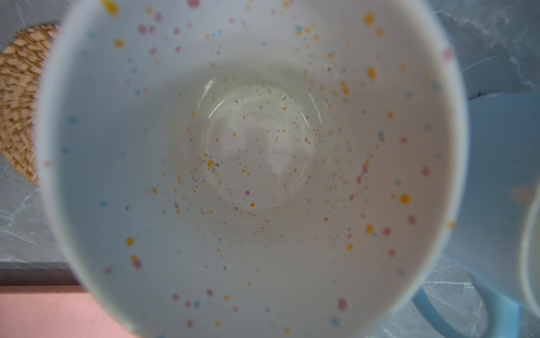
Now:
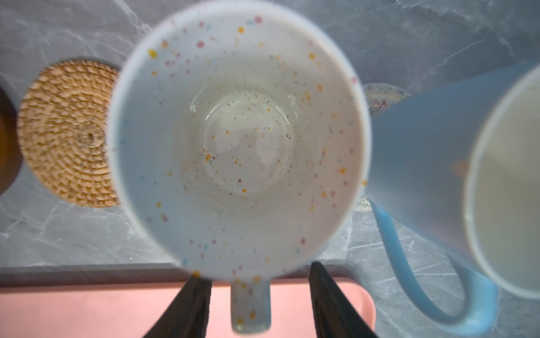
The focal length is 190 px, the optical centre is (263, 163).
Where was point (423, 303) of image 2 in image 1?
[435, 320]
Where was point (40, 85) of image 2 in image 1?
[14, 50]
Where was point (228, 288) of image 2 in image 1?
hidden
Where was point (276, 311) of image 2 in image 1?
hidden
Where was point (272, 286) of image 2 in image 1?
hidden
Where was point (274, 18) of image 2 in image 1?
out of view
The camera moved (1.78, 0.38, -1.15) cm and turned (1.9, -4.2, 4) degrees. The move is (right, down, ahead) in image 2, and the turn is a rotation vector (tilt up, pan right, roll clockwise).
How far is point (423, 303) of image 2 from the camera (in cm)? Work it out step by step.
In image 1: (435, 320)
Lens distortion: small, but non-square pixels can throw off triangulation
Depth by eye ~ 10.4 cm
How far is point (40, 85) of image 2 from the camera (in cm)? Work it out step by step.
In image 1: (14, 50)
Lens distortion: small, but non-square pixels can throw off triangulation
Depth by eye ~ 14.3 cm
